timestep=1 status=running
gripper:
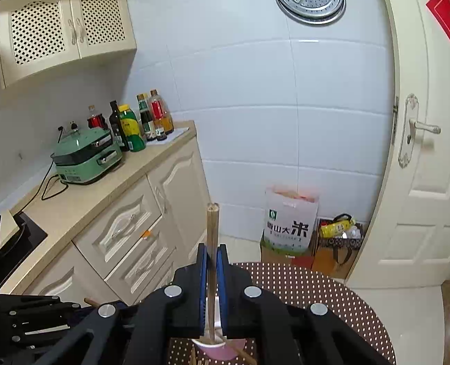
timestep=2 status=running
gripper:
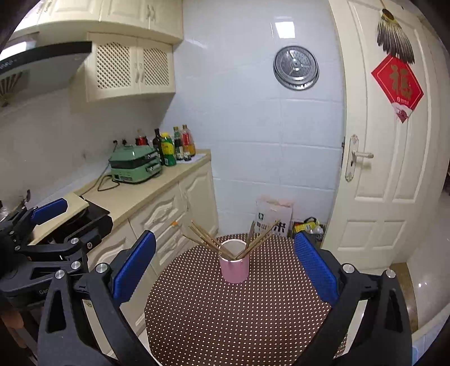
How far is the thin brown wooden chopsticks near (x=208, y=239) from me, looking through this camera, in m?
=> 0.365 m
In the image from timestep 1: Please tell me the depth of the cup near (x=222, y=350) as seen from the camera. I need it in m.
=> 0.226 m
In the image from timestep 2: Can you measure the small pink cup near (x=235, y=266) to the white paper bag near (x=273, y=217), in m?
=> 0.787 m
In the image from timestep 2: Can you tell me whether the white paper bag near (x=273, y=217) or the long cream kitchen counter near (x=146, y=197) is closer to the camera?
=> The long cream kitchen counter
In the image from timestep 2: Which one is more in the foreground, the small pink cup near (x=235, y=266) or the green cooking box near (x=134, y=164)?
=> The small pink cup
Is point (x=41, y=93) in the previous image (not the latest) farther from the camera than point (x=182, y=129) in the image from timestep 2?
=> No
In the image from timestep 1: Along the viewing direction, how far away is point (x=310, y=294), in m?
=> 0.348 m
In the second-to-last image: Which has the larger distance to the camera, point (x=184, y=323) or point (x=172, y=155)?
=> Point (x=172, y=155)
